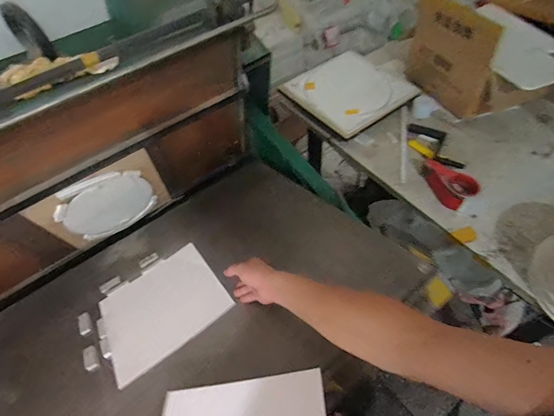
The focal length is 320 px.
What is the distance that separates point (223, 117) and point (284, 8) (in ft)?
1.357

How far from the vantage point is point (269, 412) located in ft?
1.569

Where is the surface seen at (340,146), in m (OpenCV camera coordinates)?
(0.207, -0.200, 1.055)

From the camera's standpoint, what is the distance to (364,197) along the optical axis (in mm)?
1733

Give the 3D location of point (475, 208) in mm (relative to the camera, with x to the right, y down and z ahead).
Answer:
(536, 1, 870)

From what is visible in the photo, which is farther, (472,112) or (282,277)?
(472,112)

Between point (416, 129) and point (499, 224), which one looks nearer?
point (499, 224)

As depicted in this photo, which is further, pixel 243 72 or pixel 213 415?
pixel 243 72

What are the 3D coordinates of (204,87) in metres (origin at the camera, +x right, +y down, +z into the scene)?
(-0.199, -0.331, 0.888)

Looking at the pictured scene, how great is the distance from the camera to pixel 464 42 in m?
0.924

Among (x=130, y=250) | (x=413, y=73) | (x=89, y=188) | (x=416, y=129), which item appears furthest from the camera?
(x=413, y=73)

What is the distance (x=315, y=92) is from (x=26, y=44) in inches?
32.62

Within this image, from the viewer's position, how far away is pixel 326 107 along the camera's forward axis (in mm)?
1139

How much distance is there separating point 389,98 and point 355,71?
0.170 m

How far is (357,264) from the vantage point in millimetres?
643

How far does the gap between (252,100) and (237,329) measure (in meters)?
0.653

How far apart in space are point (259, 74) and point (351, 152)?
369mm

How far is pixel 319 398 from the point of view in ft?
1.541

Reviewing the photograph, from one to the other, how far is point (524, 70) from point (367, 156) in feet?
1.483

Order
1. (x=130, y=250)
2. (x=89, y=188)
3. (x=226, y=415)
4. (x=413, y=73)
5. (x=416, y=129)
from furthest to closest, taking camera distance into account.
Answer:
(x=413, y=73), (x=416, y=129), (x=130, y=250), (x=89, y=188), (x=226, y=415)

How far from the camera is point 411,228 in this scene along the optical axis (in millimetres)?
1597

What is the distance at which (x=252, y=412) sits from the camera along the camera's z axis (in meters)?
0.481

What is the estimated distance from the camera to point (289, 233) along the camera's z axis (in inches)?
32.78
